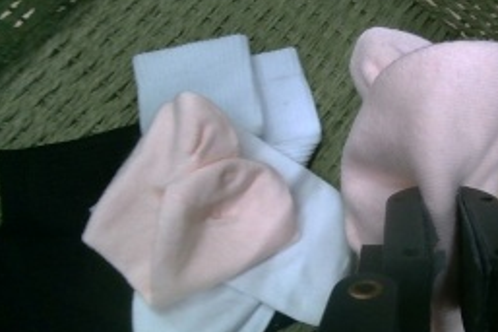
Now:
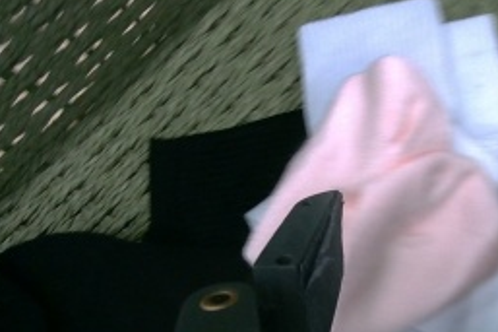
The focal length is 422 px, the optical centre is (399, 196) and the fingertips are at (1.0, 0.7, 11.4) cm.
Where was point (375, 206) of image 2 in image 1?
[177, 199]
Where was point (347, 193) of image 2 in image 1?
[159, 190]
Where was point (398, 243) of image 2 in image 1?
[204, 224]
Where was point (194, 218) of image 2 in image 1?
[43, 214]
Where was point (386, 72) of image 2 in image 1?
[184, 104]
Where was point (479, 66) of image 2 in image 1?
[286, 88]
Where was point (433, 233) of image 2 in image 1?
[233, 216]
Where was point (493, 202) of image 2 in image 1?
[283, 192]
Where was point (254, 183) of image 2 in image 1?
[96, 184]
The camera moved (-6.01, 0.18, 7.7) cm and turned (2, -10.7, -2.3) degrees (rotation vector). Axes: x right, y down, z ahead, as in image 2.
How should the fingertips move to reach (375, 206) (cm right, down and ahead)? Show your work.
In image 1: (177, 199)
Lens distortion: small
Without the rotation = (177, 199) rotated by (-2, 10.7, 2.3) degrees = (269, 206)
Disparity in x = 269 − 375 = -106 px
Pixels from centre = 269 − 399 = -130 px
Depth = (focal length × move right − pixels from centre × move ahead) ÷ disparity = (422 × (-6.01) − (-130) × 7.7) ÷ (-106) = (-2536.22 − (-1001)) ÷ (-106) = -1535.22 ÷ (-106) = 14.5 cm
Right of the camera = (x − centre x) × depth ÷ focal length = (375 − 399) × 14.5 ÷ 422 = -0.8 cm
Down from the camera = (y − centre y) × depth ÷ focal length = (206 − 196) × 14.5 ÷ 422 = 0.3 cm
From the fingertips = (right, down, depth) − fingertips = (-0.8, 0.3, 14.5) − (1.0, 0.7, 11.4) = (-1.8, -0.4, 3.1) cm
Is that point where the fingertips would close? no
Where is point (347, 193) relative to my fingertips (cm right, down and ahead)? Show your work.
In image 1: (159, 190)
Lens distortion: small
Without the rotation = (159, 190) rotated by (-2, 10.7, 2.3) degrees = (254, 197)
Disparity in x = 254 − 347 = -93 px
Pixels from centre = 254 − 399 = -145 px
Depth = (focal length × move right − pixels from centre × move ahead) ÷ disparity = (422 × (-6.01) − (-145) × 7.7) ÷ (-93) = (-2536.22 − (-1116.5)) ÷ (-93) = -1419.72 ÷ (-93) = 15.3 cm
Right of the camera = (x − centre x) × depth ÷ focal length = (347 − 399) × 15.3 ÷ 422 = -1.9 cm
Down from the camera = (y − centre y) × depth ÷ focal length = (193 − 196) × 15.3 ÷ 422 = -0.1 cm
From the fingertips = (right, down, depth) − fingertips = (-1.9, -0.1, 15.3) − (1.0, 0.7, 11.4) = (-2.9, -0.8, 3.9) cm
Is that point where the fingertips would close? no
